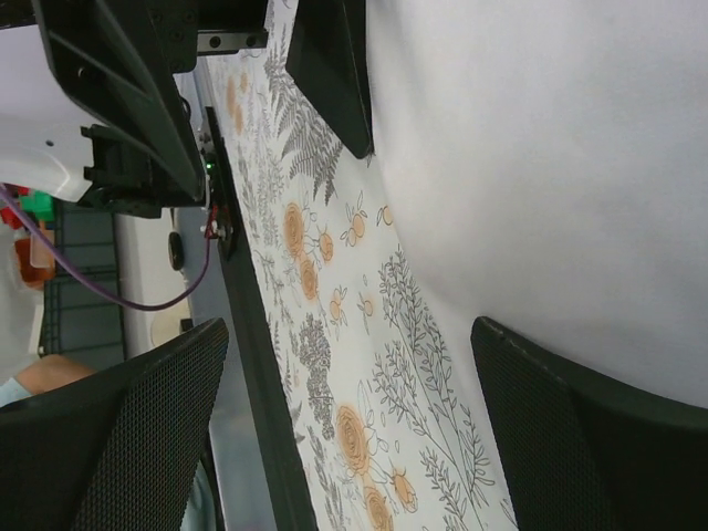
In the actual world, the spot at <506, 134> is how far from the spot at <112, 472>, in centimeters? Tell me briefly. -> Roughly 13.0 centimeters in a straight line.
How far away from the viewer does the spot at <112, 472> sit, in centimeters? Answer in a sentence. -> Its depth is about 7.8 centimeters.
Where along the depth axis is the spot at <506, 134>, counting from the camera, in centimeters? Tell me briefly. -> 13.1 centimeters, roughly.
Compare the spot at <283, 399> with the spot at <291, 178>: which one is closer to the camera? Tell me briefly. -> Closer: the spot at <291, 178>
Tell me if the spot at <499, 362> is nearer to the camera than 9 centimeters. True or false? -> false
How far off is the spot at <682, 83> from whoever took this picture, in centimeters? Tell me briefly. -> 9.2 centimeters, roughly.
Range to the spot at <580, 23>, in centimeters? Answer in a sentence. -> Its depth is about 11.0 centimeters.
